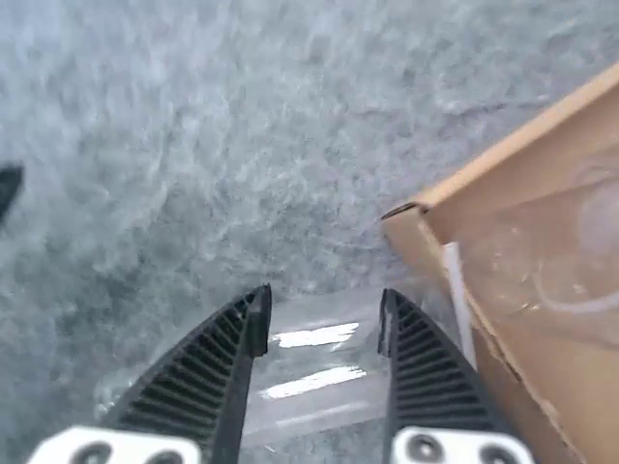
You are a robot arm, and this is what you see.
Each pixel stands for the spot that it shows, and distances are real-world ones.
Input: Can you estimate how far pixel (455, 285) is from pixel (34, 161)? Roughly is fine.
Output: 16 cm
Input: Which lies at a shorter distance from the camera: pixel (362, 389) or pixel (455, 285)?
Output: pixel (455, 285)
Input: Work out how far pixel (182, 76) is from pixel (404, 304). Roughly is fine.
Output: 12 cm
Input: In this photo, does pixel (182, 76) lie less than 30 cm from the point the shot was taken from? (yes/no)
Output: yes
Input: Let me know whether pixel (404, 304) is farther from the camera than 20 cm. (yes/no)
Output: no
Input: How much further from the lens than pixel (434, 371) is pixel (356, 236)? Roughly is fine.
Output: 7 cm
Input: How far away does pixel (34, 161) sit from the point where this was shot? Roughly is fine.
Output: 16 cm
